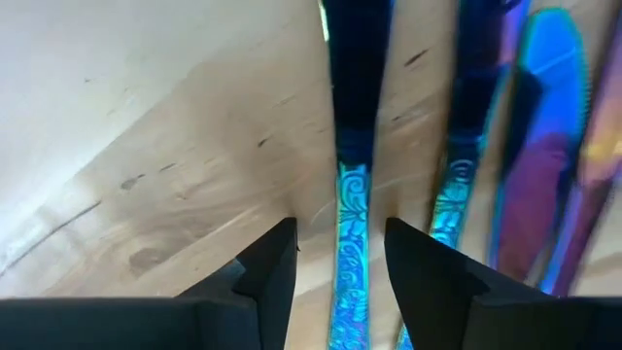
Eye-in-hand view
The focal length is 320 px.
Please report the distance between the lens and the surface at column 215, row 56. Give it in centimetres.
Close to 8cm.
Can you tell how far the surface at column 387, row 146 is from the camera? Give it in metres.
0.09m, roughly.
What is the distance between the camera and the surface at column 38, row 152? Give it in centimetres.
Estimated at 10cm.
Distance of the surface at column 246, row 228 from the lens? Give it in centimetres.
About 11cm.
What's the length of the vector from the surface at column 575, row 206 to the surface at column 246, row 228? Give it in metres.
About 0.11m, straight-line.
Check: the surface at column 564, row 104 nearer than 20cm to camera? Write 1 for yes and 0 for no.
1
